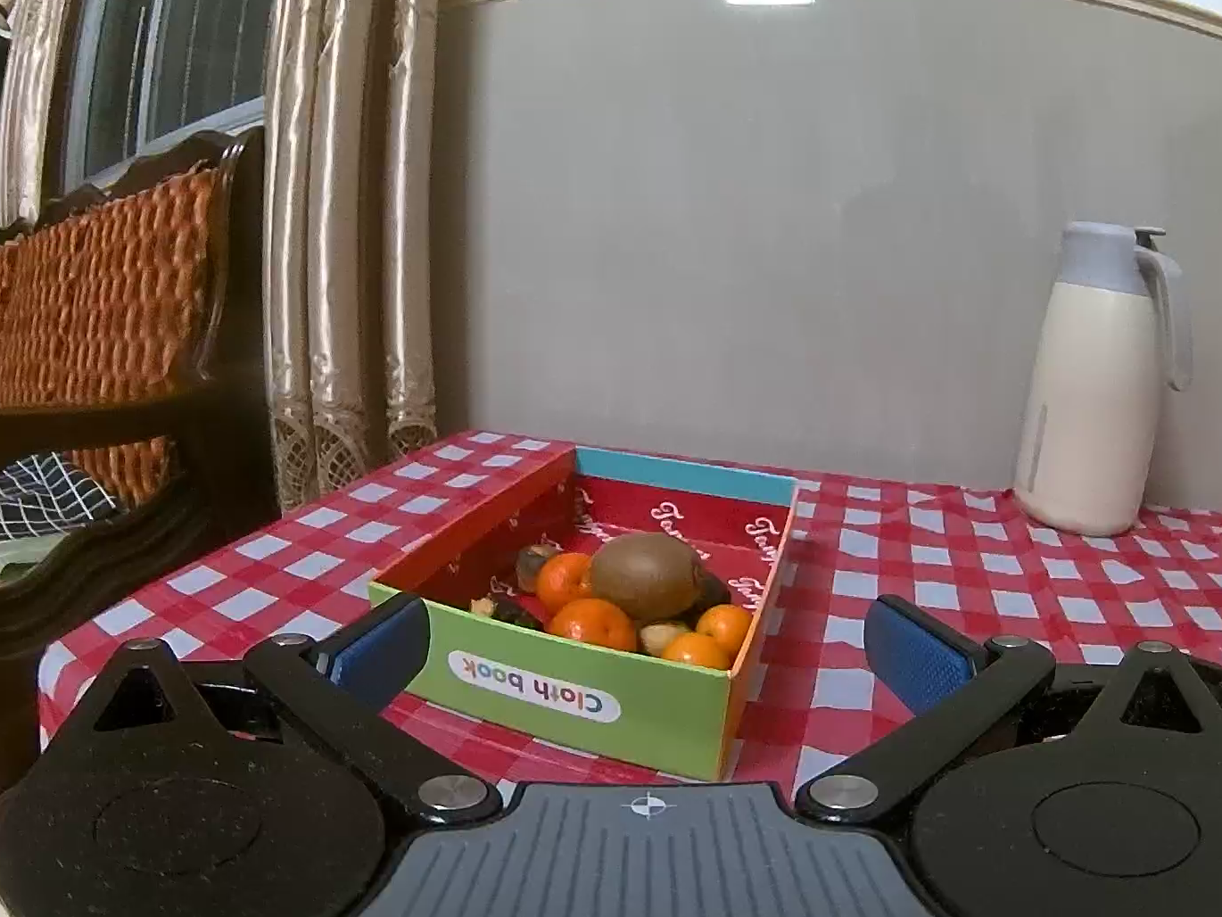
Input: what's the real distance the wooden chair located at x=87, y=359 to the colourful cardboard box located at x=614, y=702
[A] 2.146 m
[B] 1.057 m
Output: B
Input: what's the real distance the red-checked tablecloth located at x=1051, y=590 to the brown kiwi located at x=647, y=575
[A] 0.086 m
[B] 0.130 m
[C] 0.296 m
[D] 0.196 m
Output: C
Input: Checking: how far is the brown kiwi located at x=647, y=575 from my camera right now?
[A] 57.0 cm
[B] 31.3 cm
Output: B
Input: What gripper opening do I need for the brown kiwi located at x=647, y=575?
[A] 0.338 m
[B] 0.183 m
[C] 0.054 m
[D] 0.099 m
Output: C
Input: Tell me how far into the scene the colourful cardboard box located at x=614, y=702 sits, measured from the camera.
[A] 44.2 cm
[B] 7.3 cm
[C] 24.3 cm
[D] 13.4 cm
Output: C
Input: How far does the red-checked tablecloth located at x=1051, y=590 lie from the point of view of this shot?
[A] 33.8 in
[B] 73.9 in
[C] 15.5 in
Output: C
